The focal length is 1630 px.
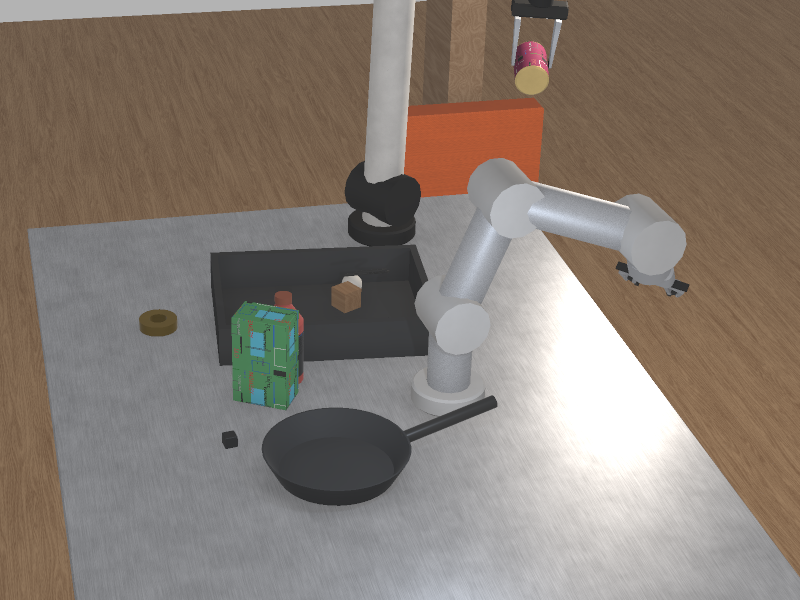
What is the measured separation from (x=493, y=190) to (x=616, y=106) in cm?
390.0

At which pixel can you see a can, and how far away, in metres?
[531, 68], 3.515 metres

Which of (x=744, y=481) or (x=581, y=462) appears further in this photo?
(x=744, y=481)

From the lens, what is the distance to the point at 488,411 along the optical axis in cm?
281.0

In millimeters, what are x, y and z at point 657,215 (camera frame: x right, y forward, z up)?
(413, 2618, 135)

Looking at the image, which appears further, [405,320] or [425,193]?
[425,193]

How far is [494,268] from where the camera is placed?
2.70 meters

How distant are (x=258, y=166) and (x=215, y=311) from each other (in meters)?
2.86

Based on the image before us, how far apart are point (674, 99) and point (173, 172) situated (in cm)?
207.3

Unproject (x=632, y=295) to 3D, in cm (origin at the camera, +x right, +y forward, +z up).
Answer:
(71.7, 504.0, 1.4)

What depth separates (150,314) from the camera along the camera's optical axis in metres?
3.03

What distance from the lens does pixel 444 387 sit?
2.79m

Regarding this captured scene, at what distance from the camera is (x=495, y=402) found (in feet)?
8.88

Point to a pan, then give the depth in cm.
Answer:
(348,451), 268.0 cm

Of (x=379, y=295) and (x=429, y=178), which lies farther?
(x=429, y=178)

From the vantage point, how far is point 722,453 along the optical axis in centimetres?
428.2

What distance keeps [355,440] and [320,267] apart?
55.7cm

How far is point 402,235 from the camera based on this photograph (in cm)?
334.6

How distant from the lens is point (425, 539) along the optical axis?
97.80 inches
